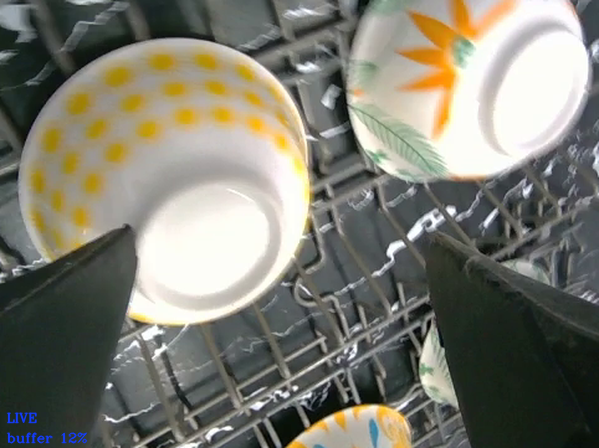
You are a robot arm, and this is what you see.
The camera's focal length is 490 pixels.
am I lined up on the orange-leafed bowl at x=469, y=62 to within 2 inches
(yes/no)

No

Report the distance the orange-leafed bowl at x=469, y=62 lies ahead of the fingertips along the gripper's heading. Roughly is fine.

Approximately 3 inches

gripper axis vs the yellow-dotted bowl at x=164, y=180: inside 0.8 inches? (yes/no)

No

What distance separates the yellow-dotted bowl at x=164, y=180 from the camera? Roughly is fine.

Approximately 6 inches

